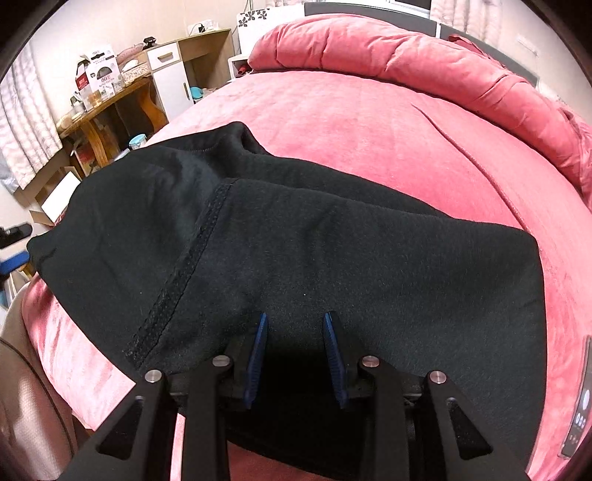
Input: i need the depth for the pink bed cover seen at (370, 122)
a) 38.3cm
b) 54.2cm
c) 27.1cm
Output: c)
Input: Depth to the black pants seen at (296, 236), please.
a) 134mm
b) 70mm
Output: a)
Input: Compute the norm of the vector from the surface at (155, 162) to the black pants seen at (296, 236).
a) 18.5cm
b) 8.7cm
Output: a)
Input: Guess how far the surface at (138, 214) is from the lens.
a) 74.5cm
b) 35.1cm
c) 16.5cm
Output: c)
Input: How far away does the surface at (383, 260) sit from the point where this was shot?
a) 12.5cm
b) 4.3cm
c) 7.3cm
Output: a)
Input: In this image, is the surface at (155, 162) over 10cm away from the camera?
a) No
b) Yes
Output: b)
